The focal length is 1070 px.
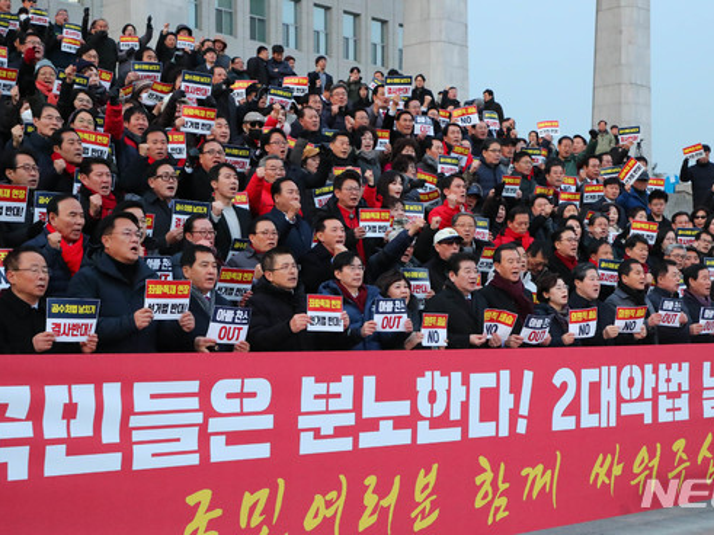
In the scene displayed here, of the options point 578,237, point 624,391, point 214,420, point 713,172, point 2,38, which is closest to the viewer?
point 214,420

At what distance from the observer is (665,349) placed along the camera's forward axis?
23.5 ft

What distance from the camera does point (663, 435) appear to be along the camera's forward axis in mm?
7070

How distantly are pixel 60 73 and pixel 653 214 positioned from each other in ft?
25.0

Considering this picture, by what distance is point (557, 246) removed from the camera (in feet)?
31.4

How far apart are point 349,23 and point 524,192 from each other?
3460 cm

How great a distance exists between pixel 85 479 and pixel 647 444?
3.86m

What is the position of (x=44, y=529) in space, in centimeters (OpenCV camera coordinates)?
(-129, 108, 446)

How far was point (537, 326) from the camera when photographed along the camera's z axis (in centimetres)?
694

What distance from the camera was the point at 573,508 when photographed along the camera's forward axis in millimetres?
6451

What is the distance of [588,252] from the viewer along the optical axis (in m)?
11.3

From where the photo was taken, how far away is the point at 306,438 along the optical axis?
211 inches

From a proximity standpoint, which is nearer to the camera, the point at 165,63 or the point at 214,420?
the point at 214,420

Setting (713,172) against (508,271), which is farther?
(713,172)

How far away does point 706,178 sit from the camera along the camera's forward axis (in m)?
16.6

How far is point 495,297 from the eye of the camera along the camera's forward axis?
7.68 m

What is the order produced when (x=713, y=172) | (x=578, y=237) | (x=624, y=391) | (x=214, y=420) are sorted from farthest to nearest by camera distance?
(x=713, y=172), (x=578, y=237), (x=624, y=391), (x=214, y=420)

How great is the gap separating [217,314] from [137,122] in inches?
177

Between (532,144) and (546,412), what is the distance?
40.8ft

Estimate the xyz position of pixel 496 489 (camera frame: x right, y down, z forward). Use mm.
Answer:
(797, 1266, 6089)

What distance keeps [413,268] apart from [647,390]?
2060 millimetres

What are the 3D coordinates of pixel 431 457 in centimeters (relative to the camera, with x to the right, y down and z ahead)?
(41, 104, 585)

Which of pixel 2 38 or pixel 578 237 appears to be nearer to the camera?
pixel 578 237
